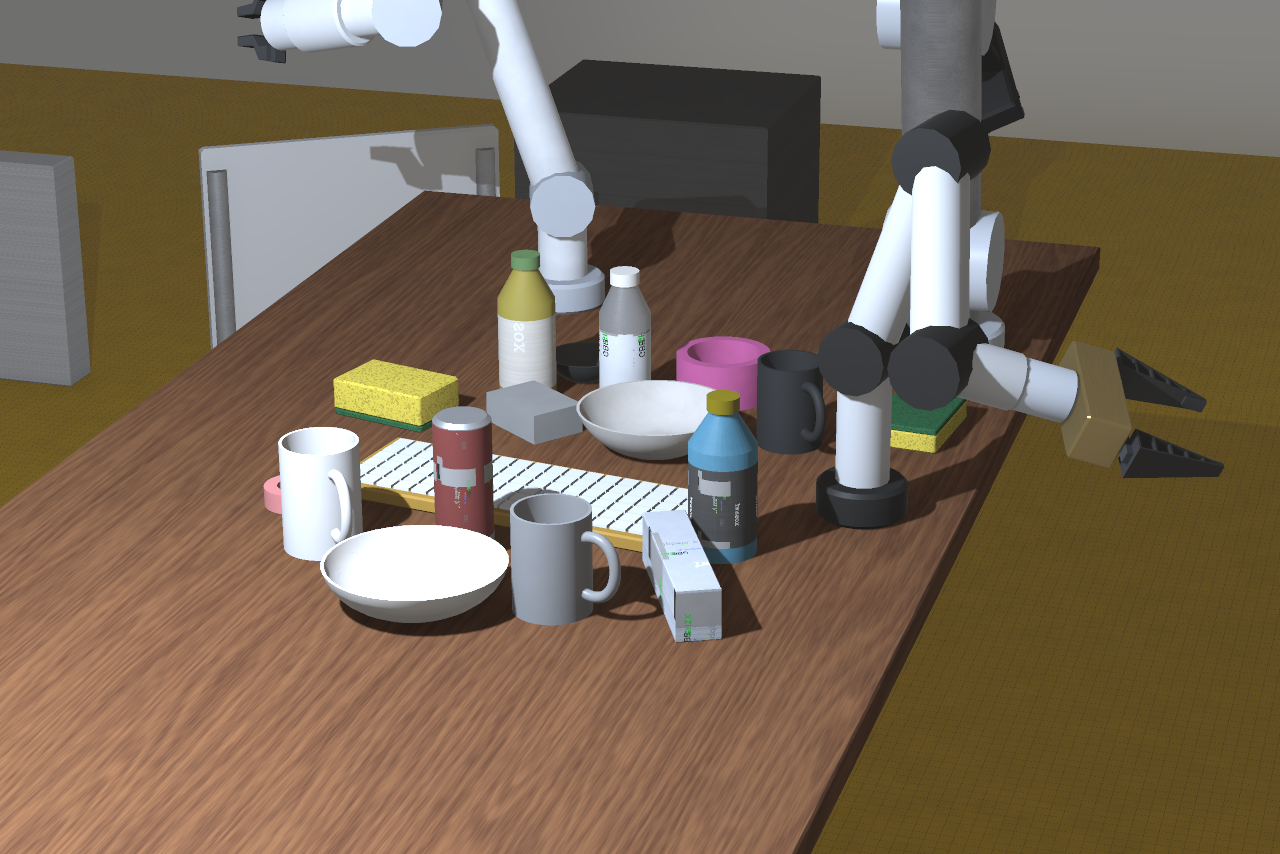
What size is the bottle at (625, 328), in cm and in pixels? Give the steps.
True size ≈ 11.8 cm
Edges: (625, 266), (625, 381)
Apparent size = 381 - 266 = 115 px
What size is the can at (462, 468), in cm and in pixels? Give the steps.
True size ≈ 10.9 cm
Edges: (461, 406), (464, 528)
Apparent size = √((464 - 461)² + (528 - 406)²) = 122 px
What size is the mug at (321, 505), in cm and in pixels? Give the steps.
True size ≈ 12.1 cm
Edges: (317, 427), (324, 554)
Apparent size = √((324 - 317)² + (554 - 427)²) = 127 px
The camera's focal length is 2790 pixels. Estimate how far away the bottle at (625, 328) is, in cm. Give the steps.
Distance from the camera = focal length · true size / apparent size = 2790 · 11.8 / 115 = 286.3 cm
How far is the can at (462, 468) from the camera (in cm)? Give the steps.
Distance from the camera = focal length · true size / apparent size = 2790 · 10.9 / 122 = 249.3 cm
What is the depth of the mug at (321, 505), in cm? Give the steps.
Distance from the camera = focal length · true size / apparent size = 2790 · 12.1 / 127 = 265.8 cm
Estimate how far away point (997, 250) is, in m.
2.991
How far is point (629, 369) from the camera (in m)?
2.843
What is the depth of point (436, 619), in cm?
237.5
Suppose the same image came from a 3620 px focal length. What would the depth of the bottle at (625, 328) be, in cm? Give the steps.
Distance from the camera = focal length · true size / apparent size = 3620 · 11.8 / 115 = 371.4 cm
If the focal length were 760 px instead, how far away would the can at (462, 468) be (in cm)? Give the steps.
Distance from the camera = focal length · true size / apparent size = 760 · 10.9 / 122 = 67.9 cm
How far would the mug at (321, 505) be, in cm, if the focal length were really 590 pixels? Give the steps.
Distance from the camera = focal length · true size / apparent size = 590 · 12.1 / 127 = 56.2 cm
